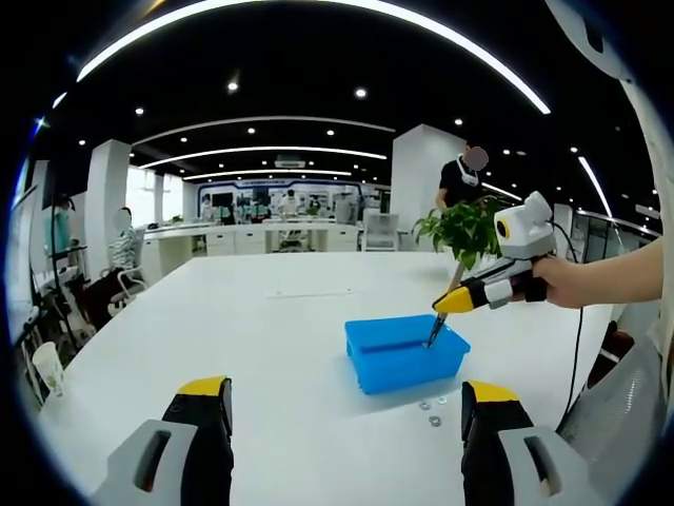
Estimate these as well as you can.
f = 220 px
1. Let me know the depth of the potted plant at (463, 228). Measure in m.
About 0.669 m.
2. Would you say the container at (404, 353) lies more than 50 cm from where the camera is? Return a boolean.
False
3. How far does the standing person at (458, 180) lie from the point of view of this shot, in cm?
About 143.7 cm.
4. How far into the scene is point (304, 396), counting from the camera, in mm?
About 254 mm.
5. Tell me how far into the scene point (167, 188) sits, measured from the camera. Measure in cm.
About 426.5 cm.
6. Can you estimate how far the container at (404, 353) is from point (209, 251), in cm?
About 271.7 cm.
